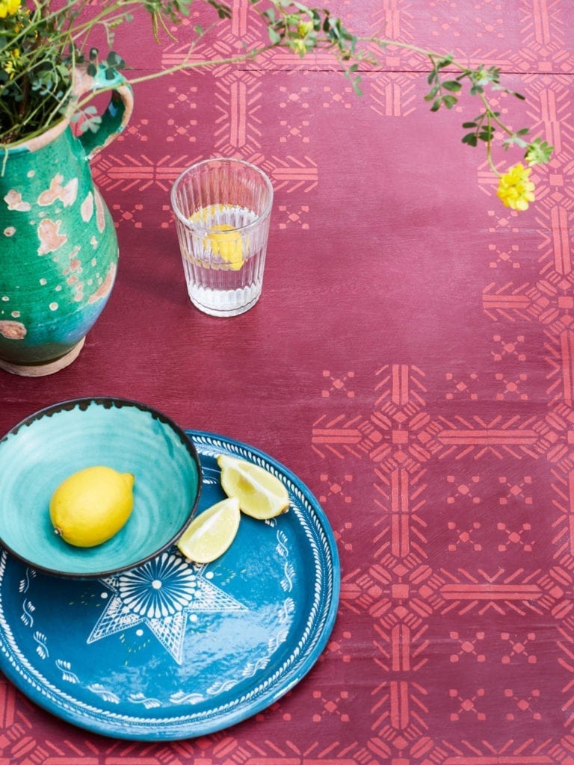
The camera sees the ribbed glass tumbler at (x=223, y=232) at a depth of 127.2 cm.
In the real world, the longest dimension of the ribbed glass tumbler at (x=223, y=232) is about 14.4 cm.
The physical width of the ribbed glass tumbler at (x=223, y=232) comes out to 8.2 cm.
